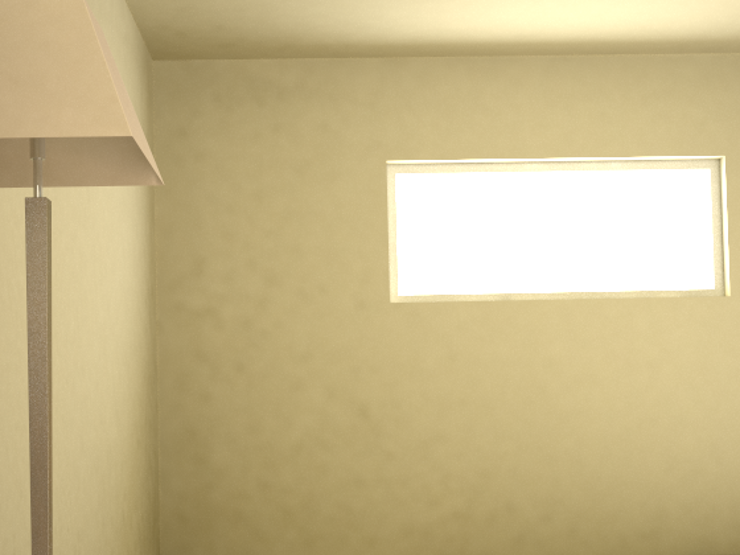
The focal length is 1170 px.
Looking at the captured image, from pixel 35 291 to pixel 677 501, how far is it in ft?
16.8

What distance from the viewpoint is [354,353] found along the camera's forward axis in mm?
6860

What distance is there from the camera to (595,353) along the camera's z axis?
692 centimetres

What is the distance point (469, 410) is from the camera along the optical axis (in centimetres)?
685

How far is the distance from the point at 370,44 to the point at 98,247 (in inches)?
96.2

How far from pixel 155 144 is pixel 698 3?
10.3 ft

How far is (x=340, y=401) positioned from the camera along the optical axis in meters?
6.82

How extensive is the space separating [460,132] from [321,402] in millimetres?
1798

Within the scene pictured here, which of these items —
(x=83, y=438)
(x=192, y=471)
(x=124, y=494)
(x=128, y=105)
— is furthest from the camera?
(x=192, y=471)

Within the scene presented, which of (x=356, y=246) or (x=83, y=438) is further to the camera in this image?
(x=356, y=246)

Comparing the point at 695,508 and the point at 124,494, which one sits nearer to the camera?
the point at 124,494

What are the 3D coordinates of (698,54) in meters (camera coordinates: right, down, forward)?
(1.97, -1.33, 7.17)

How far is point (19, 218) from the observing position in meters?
3.70

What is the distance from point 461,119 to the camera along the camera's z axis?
7.06 metres

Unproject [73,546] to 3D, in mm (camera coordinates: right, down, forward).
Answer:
(-1112, 1007, 4317)

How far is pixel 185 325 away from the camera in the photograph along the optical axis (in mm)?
6836

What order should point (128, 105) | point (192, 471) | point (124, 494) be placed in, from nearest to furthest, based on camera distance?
point (128, 105) → point (124, 494) → point (192, 471)

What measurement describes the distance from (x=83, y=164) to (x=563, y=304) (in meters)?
4.49

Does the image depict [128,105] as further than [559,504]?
No

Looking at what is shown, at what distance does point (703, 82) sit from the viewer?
282 inches

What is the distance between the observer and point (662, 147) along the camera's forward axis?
7092mm

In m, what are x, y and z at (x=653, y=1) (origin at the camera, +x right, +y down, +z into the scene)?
(1.48, -1.43, 6.27)

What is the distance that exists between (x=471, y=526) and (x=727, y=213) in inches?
94.9
